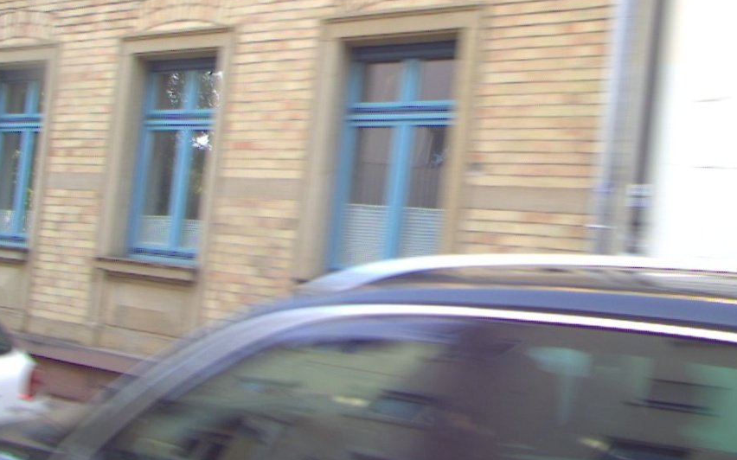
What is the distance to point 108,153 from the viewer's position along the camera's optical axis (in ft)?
26.7

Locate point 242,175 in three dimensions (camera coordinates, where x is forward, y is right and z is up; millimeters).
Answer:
(7125, -1011, 416)

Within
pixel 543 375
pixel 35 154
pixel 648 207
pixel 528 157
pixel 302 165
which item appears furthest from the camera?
pixel 35 154

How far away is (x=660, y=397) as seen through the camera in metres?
1.41

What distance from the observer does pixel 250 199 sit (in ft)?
23.1

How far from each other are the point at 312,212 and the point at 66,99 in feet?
10.8

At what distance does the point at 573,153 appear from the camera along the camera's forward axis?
5.51 metres

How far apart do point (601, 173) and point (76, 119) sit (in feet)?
17.4

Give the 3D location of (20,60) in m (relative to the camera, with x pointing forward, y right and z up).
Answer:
(9.06, -3.47, 1.61)

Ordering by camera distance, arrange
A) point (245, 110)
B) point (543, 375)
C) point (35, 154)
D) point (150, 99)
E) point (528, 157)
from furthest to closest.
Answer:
point (35, 154)
point (150, 99)
point (245, 110)
point (528, 157)
point (543, 375)

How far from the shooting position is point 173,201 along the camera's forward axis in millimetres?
7859

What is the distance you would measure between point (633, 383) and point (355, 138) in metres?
5.58

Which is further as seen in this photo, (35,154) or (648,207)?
(35,154)

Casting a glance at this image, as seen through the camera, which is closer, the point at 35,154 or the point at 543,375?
the point at 543,375

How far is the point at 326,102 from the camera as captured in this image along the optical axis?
673 cm

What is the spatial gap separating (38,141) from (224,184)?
397 cm

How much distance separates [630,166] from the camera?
5255 millimetres

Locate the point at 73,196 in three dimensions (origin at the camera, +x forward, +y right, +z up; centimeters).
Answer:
(838, -278, 29)

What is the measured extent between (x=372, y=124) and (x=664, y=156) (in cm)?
239

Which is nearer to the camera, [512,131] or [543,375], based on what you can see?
[543,375]

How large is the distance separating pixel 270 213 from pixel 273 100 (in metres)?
0.87

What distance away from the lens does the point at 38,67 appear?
29.7 ft

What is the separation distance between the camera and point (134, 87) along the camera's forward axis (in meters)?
8.15
